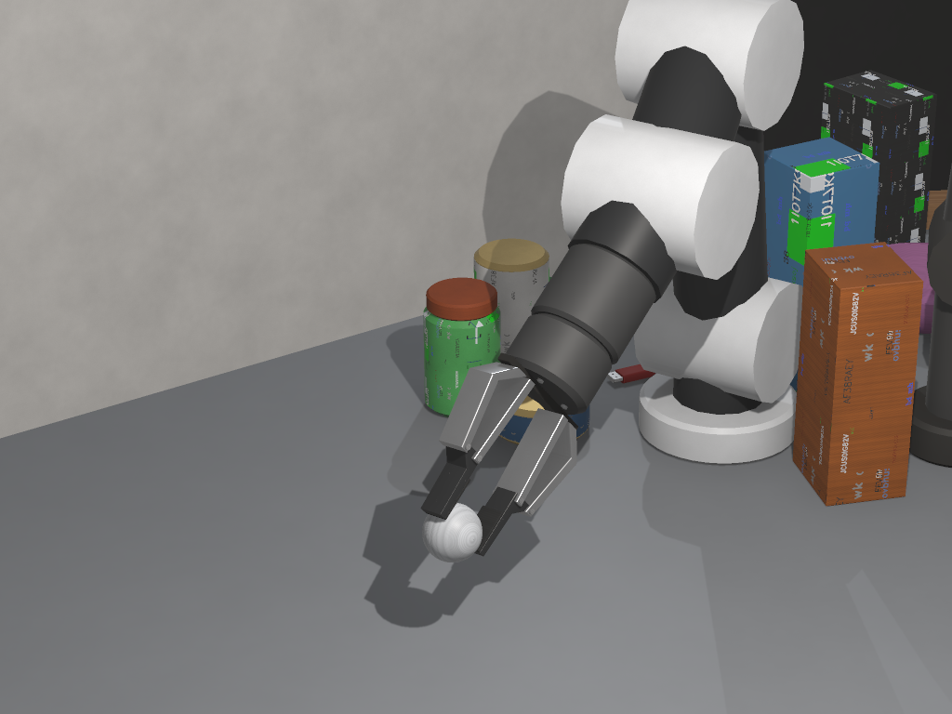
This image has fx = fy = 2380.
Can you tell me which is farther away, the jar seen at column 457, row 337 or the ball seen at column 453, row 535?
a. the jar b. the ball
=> a
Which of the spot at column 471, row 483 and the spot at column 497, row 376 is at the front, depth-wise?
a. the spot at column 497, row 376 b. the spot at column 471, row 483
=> a
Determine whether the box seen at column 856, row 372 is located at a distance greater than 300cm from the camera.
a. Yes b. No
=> b
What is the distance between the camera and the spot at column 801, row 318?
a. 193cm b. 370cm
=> a
